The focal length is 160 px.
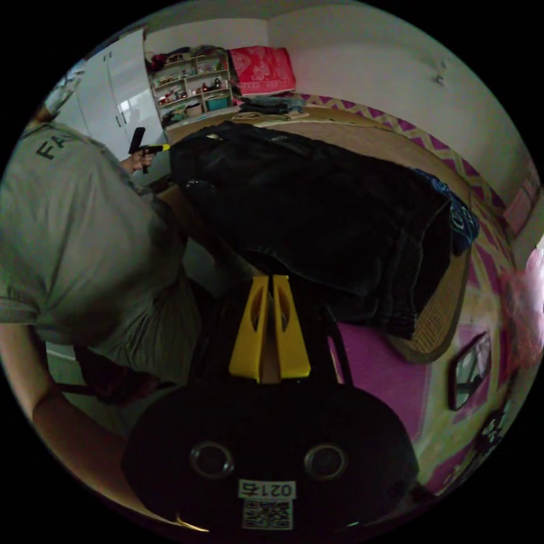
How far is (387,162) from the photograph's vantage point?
1.156ft

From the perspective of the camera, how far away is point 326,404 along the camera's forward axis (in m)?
0.041

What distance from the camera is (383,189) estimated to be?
1.017 feet

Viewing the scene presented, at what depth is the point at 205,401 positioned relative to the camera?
4.3 centimetres

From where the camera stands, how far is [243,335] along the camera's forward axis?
0.237 feet

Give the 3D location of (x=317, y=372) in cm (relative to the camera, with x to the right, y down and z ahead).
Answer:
(1.9, 3.9, 5.6)

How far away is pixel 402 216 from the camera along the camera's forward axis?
0.257 metres

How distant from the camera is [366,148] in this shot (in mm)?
569

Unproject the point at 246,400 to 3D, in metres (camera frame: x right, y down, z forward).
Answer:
(-0.008, 0.042, 0.044)

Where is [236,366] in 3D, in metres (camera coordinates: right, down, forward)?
(-0.014, 0.037, 0.059)

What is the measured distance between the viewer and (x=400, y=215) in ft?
0.850

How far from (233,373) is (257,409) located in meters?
0.019

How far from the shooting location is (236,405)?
0.140ft
